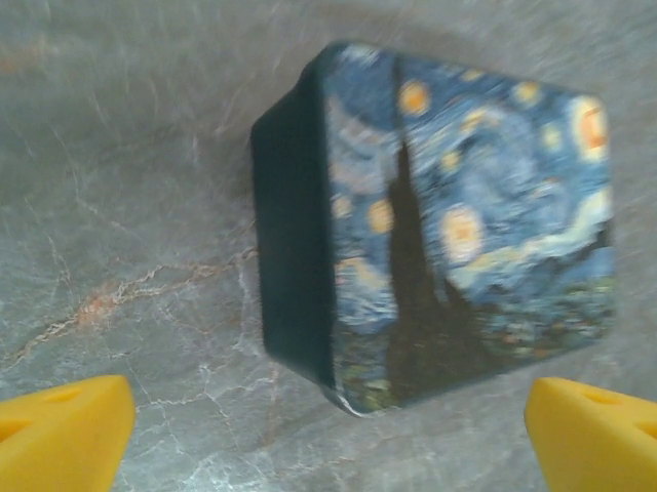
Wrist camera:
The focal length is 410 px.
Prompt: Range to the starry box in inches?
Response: about 6.0 inches

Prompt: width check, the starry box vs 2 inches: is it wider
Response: yes

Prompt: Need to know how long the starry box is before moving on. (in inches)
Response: about 7.2 inches

